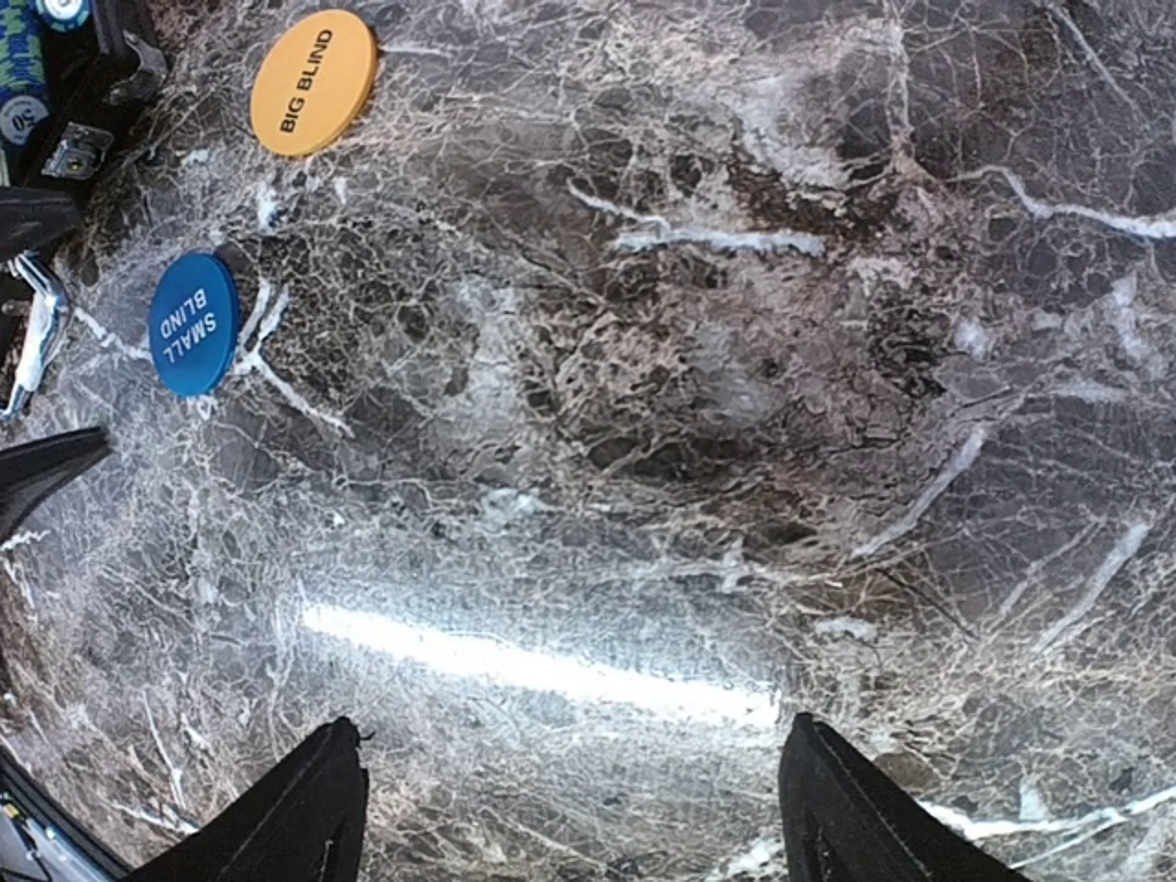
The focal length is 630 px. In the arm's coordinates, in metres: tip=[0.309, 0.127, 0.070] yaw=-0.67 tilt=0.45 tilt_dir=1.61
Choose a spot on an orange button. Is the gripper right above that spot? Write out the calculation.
Orange button: at (316, 78)
Where the gripper would land: (646, 626)
Gap right in the picture ≈ -0.097 m
Gap up in the picture ≈ 0.154 m
Picture right, in the arm's axes = (cos(yaw), sin(yaw)) = (cos(-0.67), sin(-0.67)) = (0.784, -0.621)
Picture up, in the arm's axes = (-sin(yaw), cos(yaw)) = (0.621, 0.784)
Move = gap right · picture right + gap up · picture up = -0.097 · (0.784, -0.621) + 0.154 · (0.621, 0.784) = (0.020, 0.181) m
Goal = tip + move = (0.309, 0.127) + (0.020, 0.181) = (0.329, 0.308) m
Length of the move = √(0.020² + 0.181²) = 0.182 m
Lined up (within 0.02 m)? 0.182 ≥ 0.02, so no
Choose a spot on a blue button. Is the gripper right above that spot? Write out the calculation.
Blue button: at (197, 304)
Where the gripper would land: (646, 626)
Gap right in the picture ≈ -0.148 m
Gap up in the picture ≈ 0.088 m
Picture right, in the arm's axes = (cos(yaw), sin(yaw)) = (cos(-0.67), sin(-0.67)) = (0.784, -0.621)
Picture up, in the arm's axes = (-sin(yaw), cos(yaw)) = (0.621, 0.784)
Move = gap right · picture right + gap up · picture up = -0.148 · (0.784, -0.621) + 0.088 · (0.621, 0.784) = (-0.061, 0.161) m
Goal = tip + move = (0.309, 0.127) + (-0.061, 0.161) = (0.248, 0.288) m
Length of the move = √((-0.061)² + 0.161²) = 0.172 m
Lined up (within 0.02 m)? 0.172 ≥ 0.02, so no
